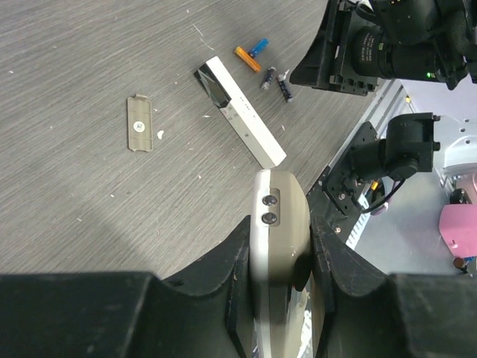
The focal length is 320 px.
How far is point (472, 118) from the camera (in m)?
0.72
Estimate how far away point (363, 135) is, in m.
0.60
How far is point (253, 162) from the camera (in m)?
0.43
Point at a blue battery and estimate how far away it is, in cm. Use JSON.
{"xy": [264, 42], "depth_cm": 47.0}
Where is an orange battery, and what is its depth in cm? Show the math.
Position in the image: (239, 51)
Edge pixels: (236, 48), (260, 71)
Apparent span = √((260 − 236)² + (71 − 48)²) = 33 px
Actual span ≈ 4.3 cm
Distance = focal length × actual span ÷ apparent span = 320 × 4.3 ÷ 33 = 41.7 cm
